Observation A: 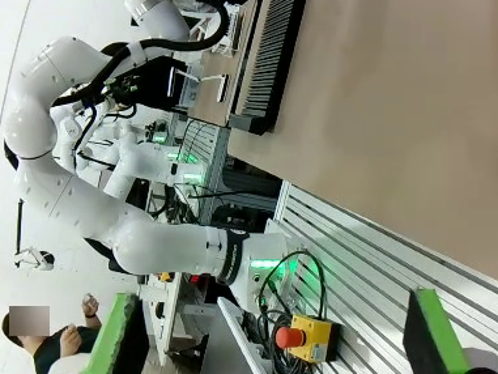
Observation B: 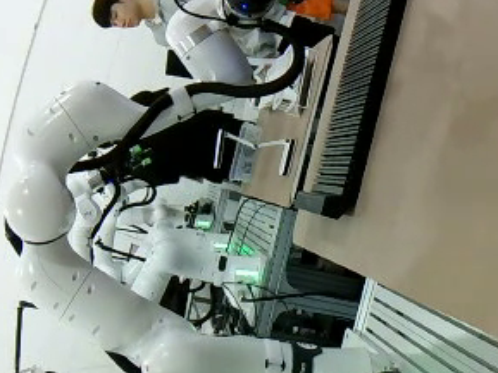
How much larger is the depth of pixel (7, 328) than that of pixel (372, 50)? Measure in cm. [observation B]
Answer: ~431 cm
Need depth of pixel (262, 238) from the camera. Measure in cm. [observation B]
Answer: ~230 cm
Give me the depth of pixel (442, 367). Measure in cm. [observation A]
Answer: ~11 cm
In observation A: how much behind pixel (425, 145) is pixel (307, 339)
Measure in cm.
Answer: ~34 cm
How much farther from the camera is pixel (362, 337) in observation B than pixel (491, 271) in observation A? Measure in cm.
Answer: 76 cm
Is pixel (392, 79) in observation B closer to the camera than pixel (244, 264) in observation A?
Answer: yes
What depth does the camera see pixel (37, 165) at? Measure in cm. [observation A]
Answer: ~94 cm
